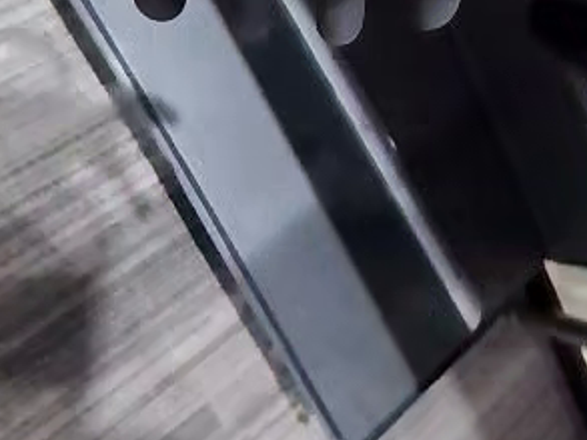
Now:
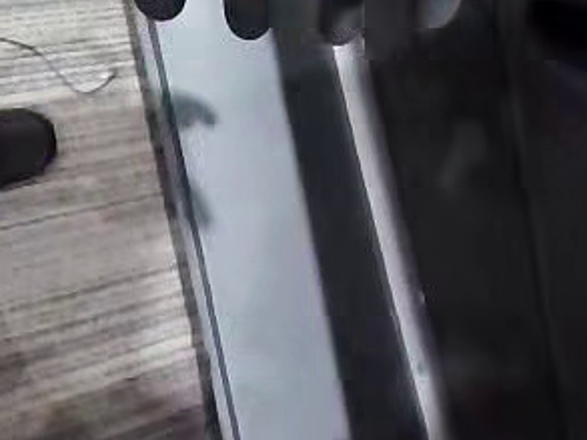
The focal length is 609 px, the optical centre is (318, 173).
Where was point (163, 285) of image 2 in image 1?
[115, 133]
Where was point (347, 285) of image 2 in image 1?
[283, 68]
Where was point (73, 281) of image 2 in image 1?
[26, 150]
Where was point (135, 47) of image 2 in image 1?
out of view
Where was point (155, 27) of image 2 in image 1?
out of view
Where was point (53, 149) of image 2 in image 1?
out of view
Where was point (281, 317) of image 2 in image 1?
[231, 110]
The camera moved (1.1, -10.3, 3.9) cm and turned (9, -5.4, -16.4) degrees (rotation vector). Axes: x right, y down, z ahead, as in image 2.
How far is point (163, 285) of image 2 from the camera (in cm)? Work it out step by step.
In image 1: (115, 133)
Lens distortion: small
Corrected for the turn = (115, 133) rotated by (-9, 5.4, 16.4) degrees = (183, 181)
Shift in y = 181 - 285 = -104 px
Pixels from centre = 181 - 173 = 8 px
Depth = (focal length * move down - pixels from centre * move ahead) / shift = (609 * (-10.3) - 8 * 3.9) / (-104) = (-6272.7 - 31.2) / (-104) = -6303.9 / (-104) = 60.6 cm
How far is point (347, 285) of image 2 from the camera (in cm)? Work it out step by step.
In image 1: (283, 68)
Lens distortion: small
Corrected for the turn = (283, 68) rotated by (-9, 5.4, 16.4) degrees = (357, 166)
Shift in y = 166 - 285 = -119 px
Pixels from centre = 166 - 173 = -7 px
Depth = (focal length * move down - pixels from centre * move ahead) / shift = (609 * (-10.3) - (-7) * 3.9) / (-119) = (-6272.7 - (-27.3)) / (-119) = -6245.4 / (-119) = 52.5 cm
